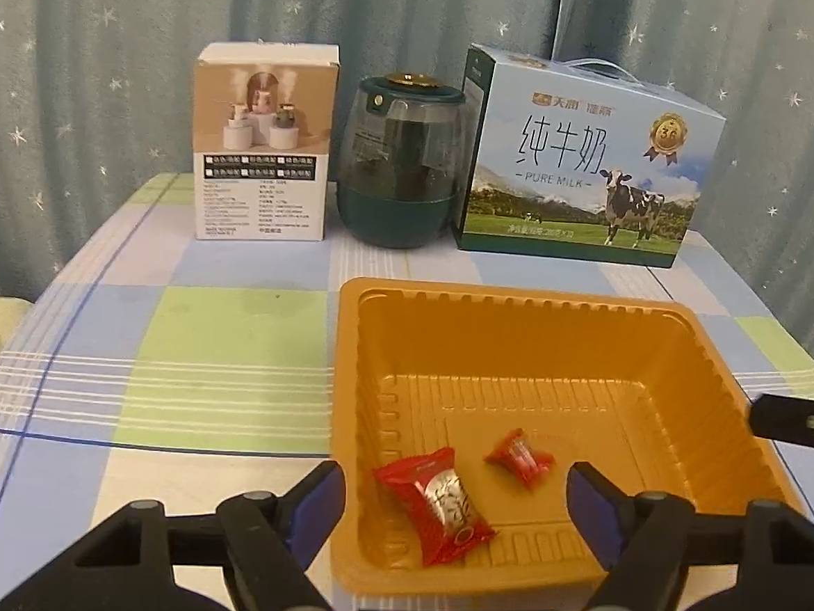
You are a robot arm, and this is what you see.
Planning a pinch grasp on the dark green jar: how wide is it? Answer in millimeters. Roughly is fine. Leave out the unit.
100
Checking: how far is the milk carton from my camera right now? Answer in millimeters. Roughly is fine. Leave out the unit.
500
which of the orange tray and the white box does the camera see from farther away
white box
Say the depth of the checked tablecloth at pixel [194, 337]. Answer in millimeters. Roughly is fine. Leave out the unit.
367
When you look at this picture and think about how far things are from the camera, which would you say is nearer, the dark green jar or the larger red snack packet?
larger red snack packet
